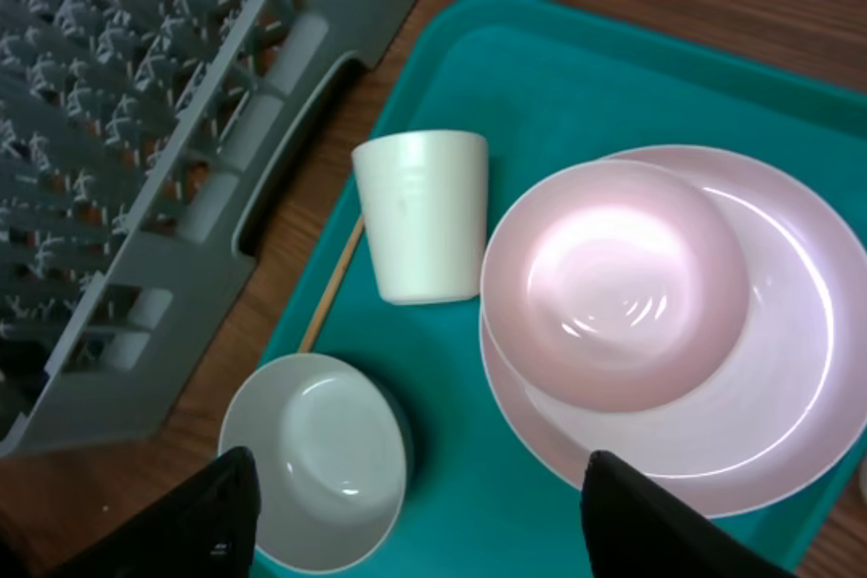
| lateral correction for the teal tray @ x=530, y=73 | right |
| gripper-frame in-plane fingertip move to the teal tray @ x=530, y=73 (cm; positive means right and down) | (7, -6) |
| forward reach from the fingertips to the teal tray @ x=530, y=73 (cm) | 27 |
